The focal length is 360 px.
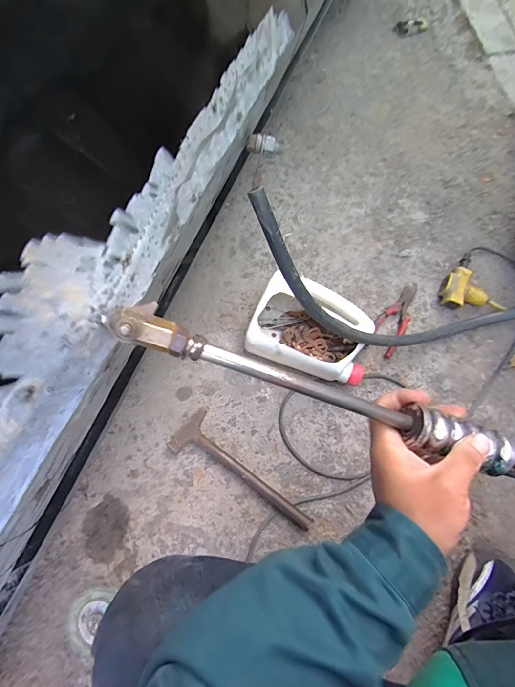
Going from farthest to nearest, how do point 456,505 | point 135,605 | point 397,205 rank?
1. point 397,205
2. point 135,605
3. point 456,505

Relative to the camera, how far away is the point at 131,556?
0.634 meters

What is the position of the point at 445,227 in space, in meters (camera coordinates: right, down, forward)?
(0.433, -0.267, 0.818)

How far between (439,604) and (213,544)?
403 mm

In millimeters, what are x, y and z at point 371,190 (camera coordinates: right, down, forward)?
(277, -372, 863)

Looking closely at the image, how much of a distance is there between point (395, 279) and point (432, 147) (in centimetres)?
37.9

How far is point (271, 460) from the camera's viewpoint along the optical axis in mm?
679

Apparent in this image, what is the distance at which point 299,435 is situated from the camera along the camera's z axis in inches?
27.21

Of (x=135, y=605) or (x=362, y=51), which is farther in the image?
(x=362, y=51)

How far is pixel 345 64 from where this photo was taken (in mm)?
985

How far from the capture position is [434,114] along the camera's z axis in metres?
0.918

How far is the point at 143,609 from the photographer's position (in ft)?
1.015

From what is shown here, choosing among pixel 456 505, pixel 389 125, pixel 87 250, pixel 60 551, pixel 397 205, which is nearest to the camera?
pixel 87 250

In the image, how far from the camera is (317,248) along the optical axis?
2.630ft

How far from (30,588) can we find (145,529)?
21.3 cm

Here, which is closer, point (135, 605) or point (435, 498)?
point (435, 498)

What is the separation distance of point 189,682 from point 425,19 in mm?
1512

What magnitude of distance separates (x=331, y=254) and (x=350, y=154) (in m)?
0.289

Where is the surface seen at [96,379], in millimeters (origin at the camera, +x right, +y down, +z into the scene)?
(-131, 29, 290)

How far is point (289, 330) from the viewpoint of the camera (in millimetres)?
733

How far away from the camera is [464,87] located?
3.112ft

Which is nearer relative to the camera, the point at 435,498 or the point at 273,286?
the point at 435,498

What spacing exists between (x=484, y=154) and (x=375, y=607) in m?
1.024
